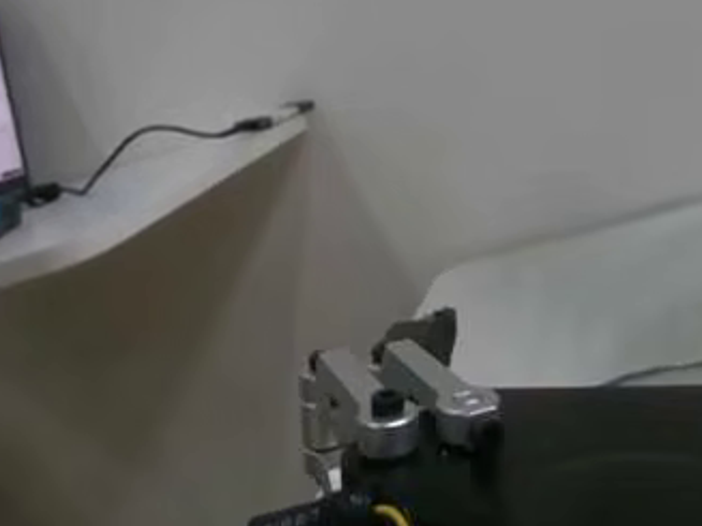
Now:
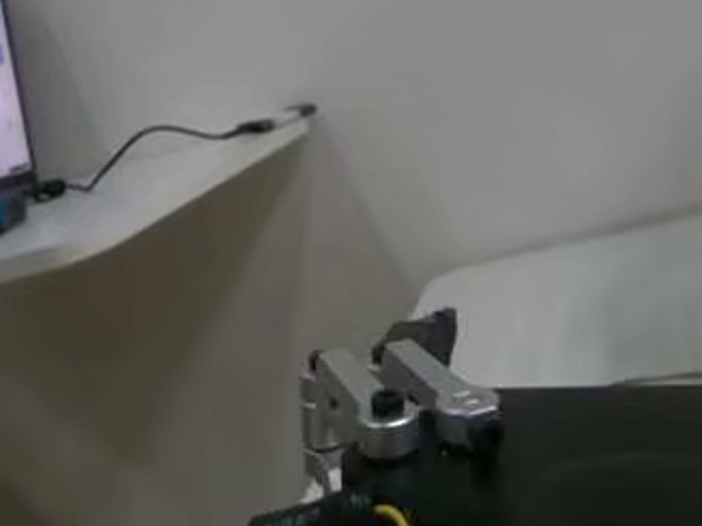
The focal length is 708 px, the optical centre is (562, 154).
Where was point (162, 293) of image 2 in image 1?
[162, 296]
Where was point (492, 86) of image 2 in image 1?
[492, 77]
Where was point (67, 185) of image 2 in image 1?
[62, 189]
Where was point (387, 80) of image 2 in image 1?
[385, 73]
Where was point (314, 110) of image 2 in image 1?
[312, 106]
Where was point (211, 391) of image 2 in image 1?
[215, 395]
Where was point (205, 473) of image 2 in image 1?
[211, 477]
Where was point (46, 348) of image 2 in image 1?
[45, 356]
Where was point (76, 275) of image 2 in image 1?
[74, 281]
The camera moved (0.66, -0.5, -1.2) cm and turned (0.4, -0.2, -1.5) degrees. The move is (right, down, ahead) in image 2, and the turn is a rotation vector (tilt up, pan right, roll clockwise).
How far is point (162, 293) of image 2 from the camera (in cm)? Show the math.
Same point in image 1: (162, 296)
Lens distortion: small
Without the rotation = (162, 296) rotated by (-0.4, 0.2, 1.5) degrees = (161, 290)
Disparity in y = 290 − 293 = -3 px, too small to triangulate
Estimated depth ≈ 86.1 cm
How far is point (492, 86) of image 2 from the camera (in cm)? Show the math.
Same point in image 1: (492, 77)
Lens distortion: small
Without the rotation = (492, 77) rotated by (-0.4, 0.2, 1.5) degrees = (497, 80)
Disparity in y = 80 − 86 = -6 px, too small to triangulate
Estimated depth ≈ 74.9 cm
